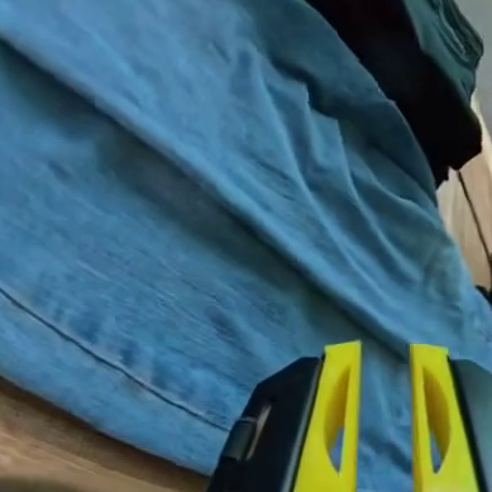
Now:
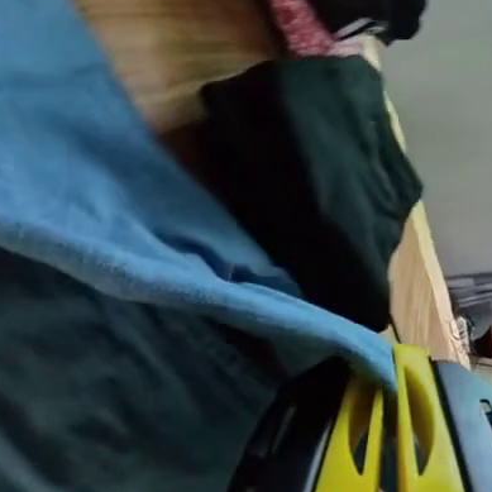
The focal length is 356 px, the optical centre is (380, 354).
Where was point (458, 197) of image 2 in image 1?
out of view
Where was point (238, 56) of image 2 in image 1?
out of view
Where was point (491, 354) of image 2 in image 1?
out of view
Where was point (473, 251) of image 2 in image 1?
out of view
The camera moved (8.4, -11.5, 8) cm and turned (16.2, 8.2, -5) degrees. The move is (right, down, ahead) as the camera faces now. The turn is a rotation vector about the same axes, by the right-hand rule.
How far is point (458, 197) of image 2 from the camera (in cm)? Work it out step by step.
Same point in image 1: out of view, so can't triangulate
Depth ≈ 267.3 cm
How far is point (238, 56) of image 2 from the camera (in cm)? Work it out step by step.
Same point in image 1: out of view, so can't triangulate
Depth ≈ 38.9 cm
